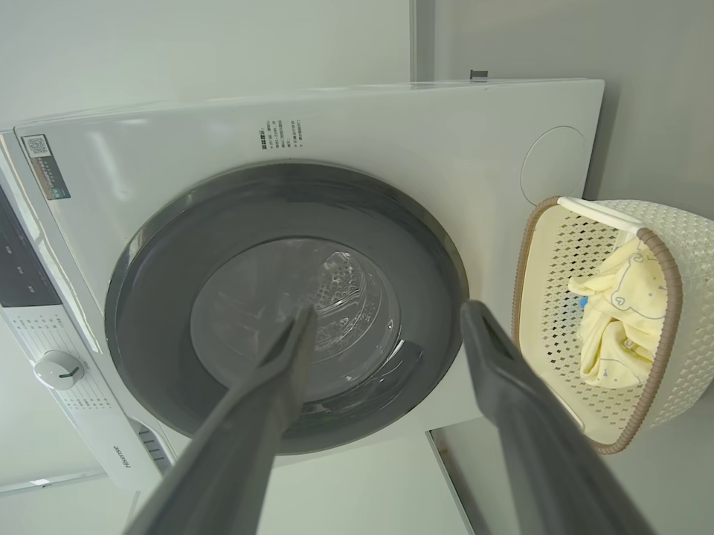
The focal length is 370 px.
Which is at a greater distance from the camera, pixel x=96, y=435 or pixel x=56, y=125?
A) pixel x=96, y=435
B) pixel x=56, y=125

A

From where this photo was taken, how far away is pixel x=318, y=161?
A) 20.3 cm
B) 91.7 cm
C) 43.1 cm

C

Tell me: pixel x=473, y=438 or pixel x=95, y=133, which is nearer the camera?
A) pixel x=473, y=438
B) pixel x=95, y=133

B

